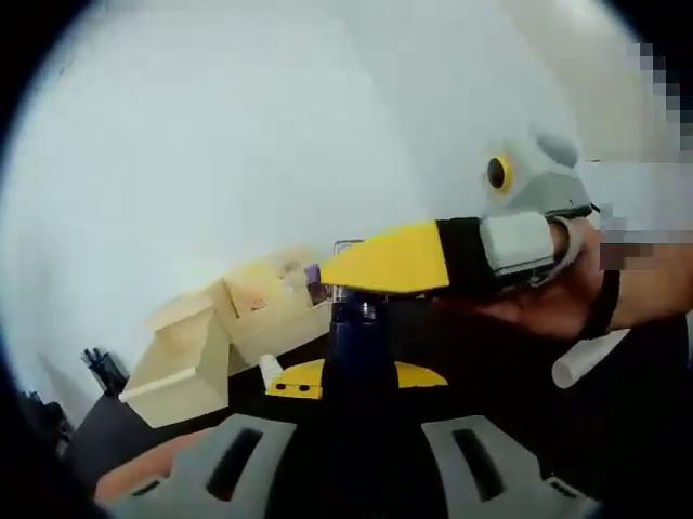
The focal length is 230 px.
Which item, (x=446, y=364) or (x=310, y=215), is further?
(x=310, y=215)

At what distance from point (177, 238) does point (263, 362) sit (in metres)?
0.375

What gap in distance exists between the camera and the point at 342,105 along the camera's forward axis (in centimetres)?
55.6

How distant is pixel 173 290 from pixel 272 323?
28.6 cm

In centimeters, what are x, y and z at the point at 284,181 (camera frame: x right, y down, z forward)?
(-16.0, -19.2, 52.1)

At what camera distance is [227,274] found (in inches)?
16.74

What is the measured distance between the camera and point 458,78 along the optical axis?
0.357 metres

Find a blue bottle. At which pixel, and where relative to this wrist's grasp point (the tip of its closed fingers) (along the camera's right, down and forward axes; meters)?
(357,357), offset (0.006, -0.008, -0.030)

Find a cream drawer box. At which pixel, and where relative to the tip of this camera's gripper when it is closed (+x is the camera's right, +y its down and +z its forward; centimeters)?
(222, 324), offset (-19.2, 4.9, 17.7)

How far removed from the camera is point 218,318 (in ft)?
0.970

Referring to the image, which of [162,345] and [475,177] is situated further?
[475,177]

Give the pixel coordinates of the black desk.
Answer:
[138, 423]

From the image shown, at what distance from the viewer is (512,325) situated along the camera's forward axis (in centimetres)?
13.8

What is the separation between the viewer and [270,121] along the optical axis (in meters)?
0.487

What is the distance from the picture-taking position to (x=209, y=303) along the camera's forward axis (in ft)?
0.958

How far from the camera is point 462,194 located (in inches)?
21.04

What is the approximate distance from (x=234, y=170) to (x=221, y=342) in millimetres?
400

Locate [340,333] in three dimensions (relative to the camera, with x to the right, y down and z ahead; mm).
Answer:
(-4, 33, 98)

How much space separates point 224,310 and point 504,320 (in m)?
0.389

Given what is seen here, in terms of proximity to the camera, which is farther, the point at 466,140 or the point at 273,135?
the point at 273,135
